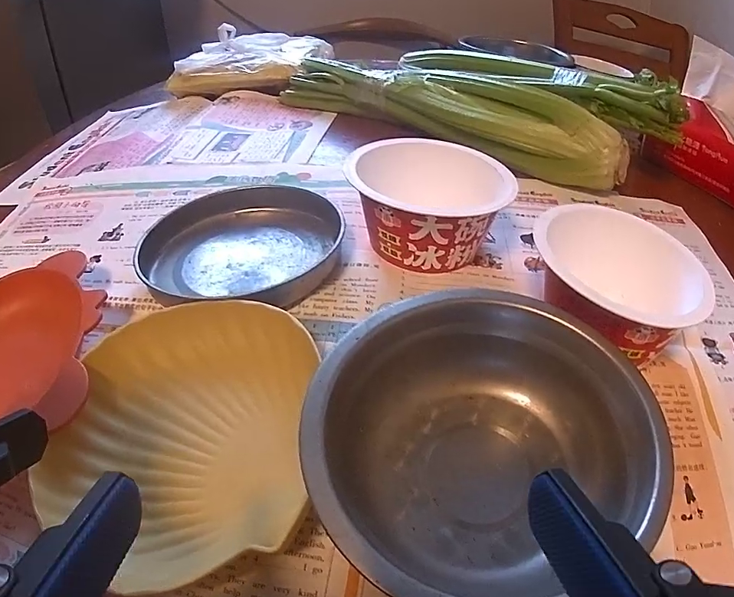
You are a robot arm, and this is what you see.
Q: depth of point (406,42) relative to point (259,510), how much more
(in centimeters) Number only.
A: 106.5
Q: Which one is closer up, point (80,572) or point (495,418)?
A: point (80,572)
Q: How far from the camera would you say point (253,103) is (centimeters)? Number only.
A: 54.9
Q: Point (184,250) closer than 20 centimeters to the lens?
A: No
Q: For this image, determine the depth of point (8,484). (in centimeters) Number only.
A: 17.5
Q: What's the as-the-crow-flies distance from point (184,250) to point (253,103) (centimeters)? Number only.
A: 31.8
